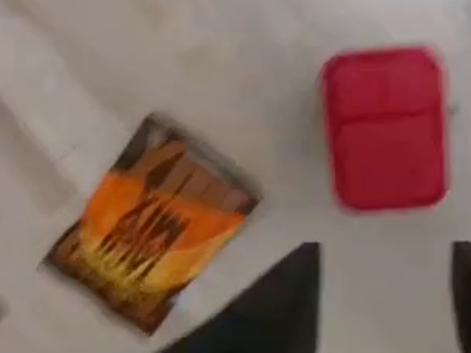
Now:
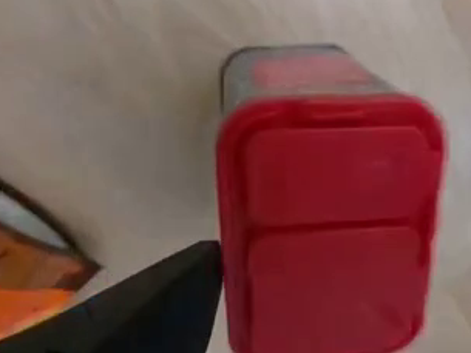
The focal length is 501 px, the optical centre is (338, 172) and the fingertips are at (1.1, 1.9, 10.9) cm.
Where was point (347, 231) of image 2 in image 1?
[390, 120]
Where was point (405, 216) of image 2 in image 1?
[422, 109]
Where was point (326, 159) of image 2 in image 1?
[375, 79]
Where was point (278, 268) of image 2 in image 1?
[356, 142]
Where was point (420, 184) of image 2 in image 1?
[429, 90]
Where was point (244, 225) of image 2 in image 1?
[336, 117]
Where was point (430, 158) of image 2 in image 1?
[434, 75]
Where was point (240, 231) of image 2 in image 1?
[334, 121]
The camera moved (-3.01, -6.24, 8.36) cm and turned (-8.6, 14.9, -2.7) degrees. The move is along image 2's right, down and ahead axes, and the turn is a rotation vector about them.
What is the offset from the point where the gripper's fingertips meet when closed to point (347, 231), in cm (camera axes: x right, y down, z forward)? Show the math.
Same point in image 1: (390, 120)
Lens distortion: small
Without the rotation = (390, 120) rotated by (8.6, -14.9, 2.7) degrees = (263, 41)
Disparity in y = 41 - 231 = -190 px
Pixels from centre = 41 - 172 = -131 px
Depth = (focal length * move down - pixels from centre * move ahead) / disparity = (501 * (-6.24) - (-131) * 8.36) / (-190) = (-3126.24 - (-1095.16)) / (-190) = -2031.08 / (-190) = 10.7 cm
Right of the camera = (x - centre x) * depth / focal length = (347 - 338) * 10.7 / 501 = 0.2 cm
Down from the camera = (y - centre y) * depth / focal length = (231 - 172) * 10.7 / 501 = 1.3 cm
Offset = (right, down, depth) - fingertips = (0.2, 1.3, 10.7) - (1.1, 1.9, 10.9) = (-0.9, -0.6, -0.2) cm
Is that point where the fingertips would close? yes
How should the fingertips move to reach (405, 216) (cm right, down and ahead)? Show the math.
Same point in image 1: (422, 109)
Lens distortion: small
Without the rotation = (422, 109) rotated by (8.6, -14.9, 2.7) degrees = (296, 32)
Disparity in y = 32 - 216 = -184 px
Pixels from centre = 32 - 172 = -140 px
Depth = (focal length * move down - pixels from centre * move ahead) / disparity = (501 * (-6.24) - (-140) * 8.36) / (-184) = (-3126.24 - (-1170.4)) / (-184) = -1955.84 / (-184) = 10.6 cm
Right of the camera = (x - centre x) * depth / focal length = (405 - 338) * 10.6 / 501 = 1.4 cm
Down from the camera = (y - centre y) * depth / focal length = (216 - 172) * 10.6 / 501 = 0.9 cm
Offset = (right, down, depth) - fingertips = (1.4, 0.9, 10.6) - (1.1, 1.9, 10.9) = (0.3, -1.0, -0.3) cm
Is that point where the fingertips would close? yes
